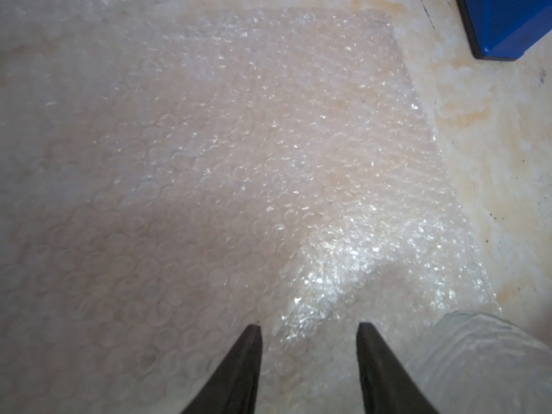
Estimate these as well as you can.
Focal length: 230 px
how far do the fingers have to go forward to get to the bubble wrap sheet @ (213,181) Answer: roughly 5.8 centimetres
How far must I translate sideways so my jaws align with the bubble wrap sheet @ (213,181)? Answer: left 5.2 centimetres
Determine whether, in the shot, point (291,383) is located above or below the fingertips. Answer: below
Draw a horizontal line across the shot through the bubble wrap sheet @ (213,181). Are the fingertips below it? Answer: yes
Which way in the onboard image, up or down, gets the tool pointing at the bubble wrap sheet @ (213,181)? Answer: up
